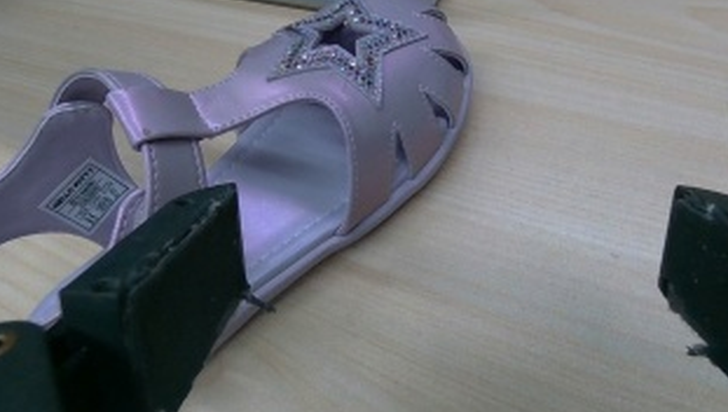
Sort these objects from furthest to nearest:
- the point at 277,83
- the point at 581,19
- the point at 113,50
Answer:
1. the point at 113,50
2. the point at 581,19
3. the point at 277,83

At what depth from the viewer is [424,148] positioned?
16.4cm

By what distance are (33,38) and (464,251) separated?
252mm

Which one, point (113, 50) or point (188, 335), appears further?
point (113, 50)

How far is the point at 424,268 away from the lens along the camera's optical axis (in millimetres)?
164

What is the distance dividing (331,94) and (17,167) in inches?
3.52

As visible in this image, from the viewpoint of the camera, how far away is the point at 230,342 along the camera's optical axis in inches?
6.52

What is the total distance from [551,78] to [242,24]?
0.481 feet

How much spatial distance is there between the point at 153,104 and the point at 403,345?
96mm

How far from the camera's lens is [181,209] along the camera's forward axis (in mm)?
86

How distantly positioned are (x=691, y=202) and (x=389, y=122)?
0.089 m

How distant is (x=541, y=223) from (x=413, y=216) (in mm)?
43

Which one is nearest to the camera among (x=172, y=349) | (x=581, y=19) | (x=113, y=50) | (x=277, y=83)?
(x=172, y=349)

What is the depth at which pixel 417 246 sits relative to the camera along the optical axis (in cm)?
16.8

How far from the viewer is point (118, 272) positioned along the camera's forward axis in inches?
2.69

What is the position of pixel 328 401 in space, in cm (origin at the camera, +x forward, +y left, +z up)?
(15.0, 1.0, -5.6)

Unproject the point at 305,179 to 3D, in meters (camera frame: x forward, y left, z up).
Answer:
(0.174, 0.019, 0.009)

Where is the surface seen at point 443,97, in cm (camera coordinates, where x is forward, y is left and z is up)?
(16.3, -2.6, 3.6)

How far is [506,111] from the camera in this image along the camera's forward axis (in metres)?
0.188

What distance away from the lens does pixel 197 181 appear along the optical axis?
13.1cm

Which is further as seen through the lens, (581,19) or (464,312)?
(581,19)

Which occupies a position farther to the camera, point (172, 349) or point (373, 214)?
point (373, 214)

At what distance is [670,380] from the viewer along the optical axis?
0.133m
